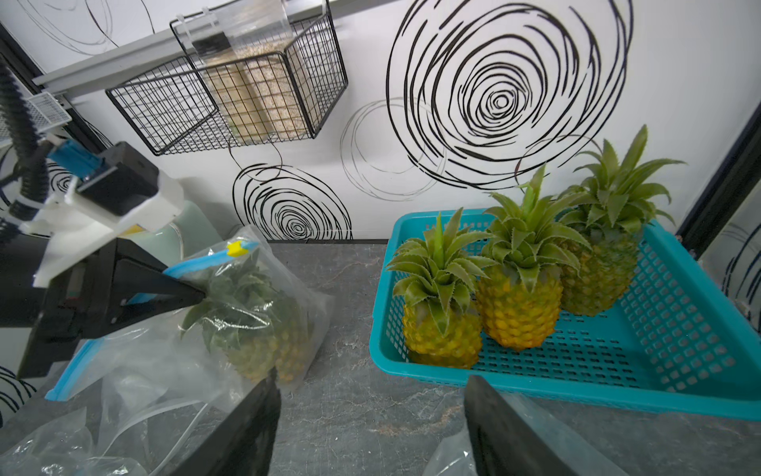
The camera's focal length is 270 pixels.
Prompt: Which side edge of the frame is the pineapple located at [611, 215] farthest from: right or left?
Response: left

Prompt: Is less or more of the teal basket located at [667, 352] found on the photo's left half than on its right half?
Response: less

